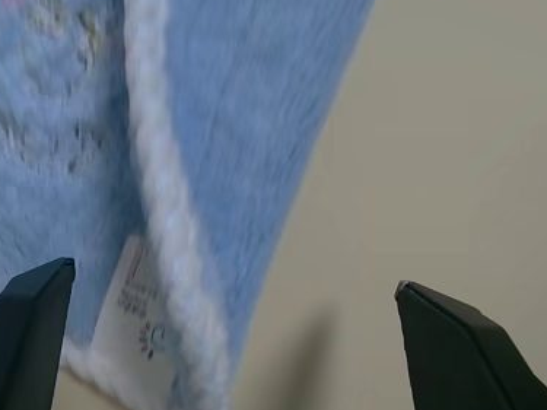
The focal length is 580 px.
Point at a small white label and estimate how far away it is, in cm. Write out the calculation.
Location: (132, 333)
Opposite edges: (133, 235), (133, 375)
Span in pixels = 375 − 235 = 140 px
True span ≈ 3.7 cm
Depth = focal length × true span ÷ span in pixels = 580 × 3.7 ÷ 140 = 15.3 cm
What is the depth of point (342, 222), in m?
0.154
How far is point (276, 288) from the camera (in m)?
0.158
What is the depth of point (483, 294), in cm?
16.1
